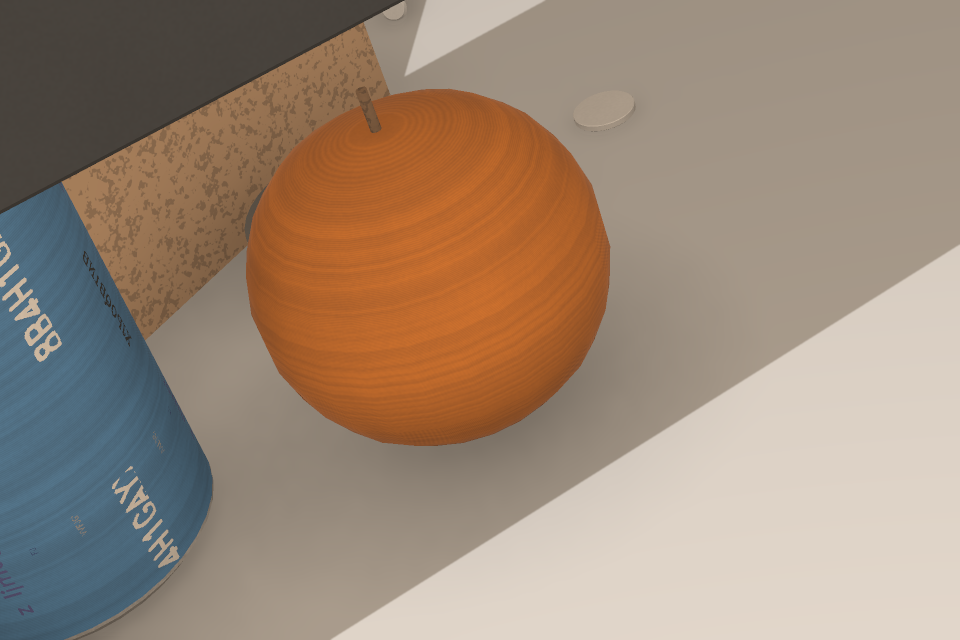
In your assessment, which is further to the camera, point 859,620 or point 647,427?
point 647,427

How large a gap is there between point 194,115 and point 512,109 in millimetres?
124

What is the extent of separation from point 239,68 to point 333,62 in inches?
10.51

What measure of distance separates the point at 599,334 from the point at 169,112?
19.2cm

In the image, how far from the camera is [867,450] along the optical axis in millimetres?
358

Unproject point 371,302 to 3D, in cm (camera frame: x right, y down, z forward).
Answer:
(-2.2, -0.4, 35.0)

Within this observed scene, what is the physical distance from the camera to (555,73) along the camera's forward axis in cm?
51.9

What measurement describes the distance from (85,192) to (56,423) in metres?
0.109

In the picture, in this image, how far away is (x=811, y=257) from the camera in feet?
1.357

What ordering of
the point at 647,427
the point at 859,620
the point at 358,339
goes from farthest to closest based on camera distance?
the point at 647,427
the point at 358,339
the point at 859,620

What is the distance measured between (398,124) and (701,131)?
13.3 cm

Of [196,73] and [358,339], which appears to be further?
[358,339]

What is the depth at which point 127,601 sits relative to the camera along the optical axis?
0.378 m

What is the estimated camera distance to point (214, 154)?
0.476 metres

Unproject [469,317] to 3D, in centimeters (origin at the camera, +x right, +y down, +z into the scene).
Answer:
(-0.2, -0.1, 35.0)

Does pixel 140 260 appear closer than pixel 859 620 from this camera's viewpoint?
No

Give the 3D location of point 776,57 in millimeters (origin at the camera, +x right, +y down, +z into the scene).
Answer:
(86, -76, 490)

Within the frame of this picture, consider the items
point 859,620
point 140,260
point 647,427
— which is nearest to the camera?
point 859,620

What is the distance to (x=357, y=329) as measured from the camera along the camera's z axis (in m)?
0.352

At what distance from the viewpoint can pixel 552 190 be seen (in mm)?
362

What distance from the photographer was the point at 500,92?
52.0 cm

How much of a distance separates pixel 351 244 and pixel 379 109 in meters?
0.039

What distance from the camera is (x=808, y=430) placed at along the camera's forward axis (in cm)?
36.8
